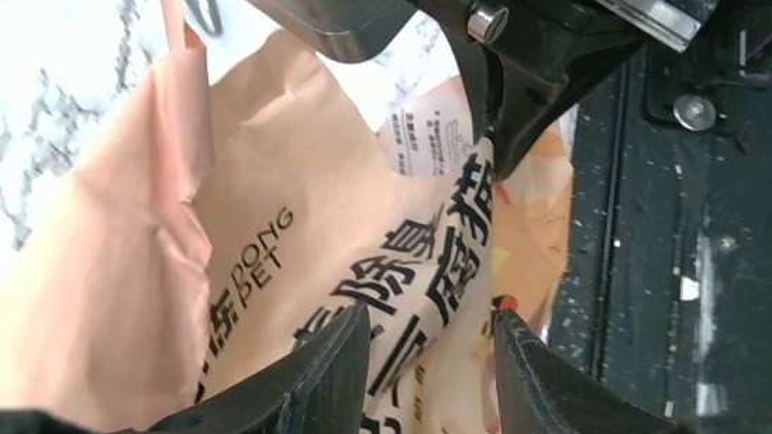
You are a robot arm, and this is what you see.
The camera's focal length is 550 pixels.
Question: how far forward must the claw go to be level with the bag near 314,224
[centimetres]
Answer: About 4.2 centimetres, forward only.

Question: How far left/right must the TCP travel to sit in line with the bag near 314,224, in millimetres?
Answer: About 40 millimetres left, I think.

